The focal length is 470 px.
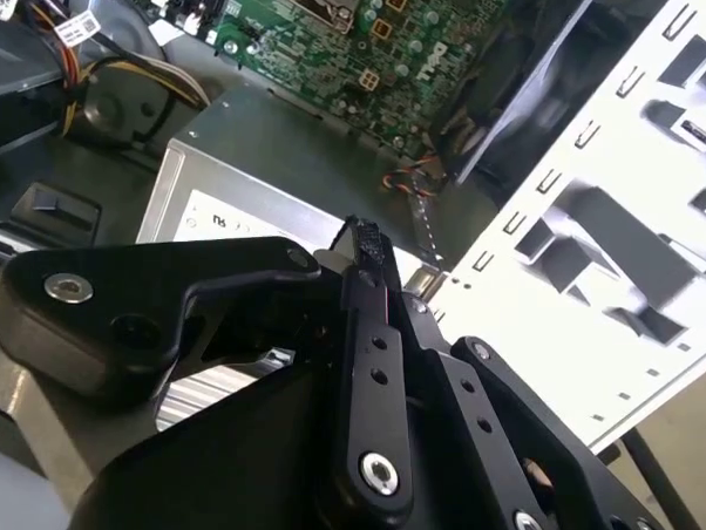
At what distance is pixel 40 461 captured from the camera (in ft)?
0.214

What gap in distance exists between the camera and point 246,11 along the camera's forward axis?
29.8 centimetres

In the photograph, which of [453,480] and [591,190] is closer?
[453,480]

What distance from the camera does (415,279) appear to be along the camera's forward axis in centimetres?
23.4

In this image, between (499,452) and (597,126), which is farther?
(597,126)

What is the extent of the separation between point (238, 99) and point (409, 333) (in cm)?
22.9

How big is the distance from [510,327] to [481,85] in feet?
0.905

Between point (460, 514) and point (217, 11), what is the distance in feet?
1.042

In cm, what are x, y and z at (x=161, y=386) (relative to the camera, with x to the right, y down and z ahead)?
(-2.9, 1.9, 7.1)

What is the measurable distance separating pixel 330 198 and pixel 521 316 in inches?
11.21

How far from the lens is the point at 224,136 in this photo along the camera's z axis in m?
0.227

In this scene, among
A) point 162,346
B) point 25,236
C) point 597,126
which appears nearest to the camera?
point 162,346

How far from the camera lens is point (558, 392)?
0.499 metres

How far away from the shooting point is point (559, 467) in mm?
89

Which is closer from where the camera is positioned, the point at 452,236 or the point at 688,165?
the point at 452,236

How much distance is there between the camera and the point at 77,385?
0.214 feet

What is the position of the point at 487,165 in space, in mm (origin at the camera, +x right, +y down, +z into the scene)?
(60, -45, 209)

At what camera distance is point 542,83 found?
18.9 cm

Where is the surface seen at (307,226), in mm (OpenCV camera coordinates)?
(-21, -18, 220)

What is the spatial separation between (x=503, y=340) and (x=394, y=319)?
0.374 m

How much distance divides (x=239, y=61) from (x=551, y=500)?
12.33 inches

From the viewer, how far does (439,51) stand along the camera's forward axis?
310 mm

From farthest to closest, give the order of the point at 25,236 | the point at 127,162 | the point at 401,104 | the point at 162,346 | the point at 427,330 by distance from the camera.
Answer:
the point at 127,162 > the point at 401,104 > the point at 25,236 > the point at 427,330 > the point at 162,346
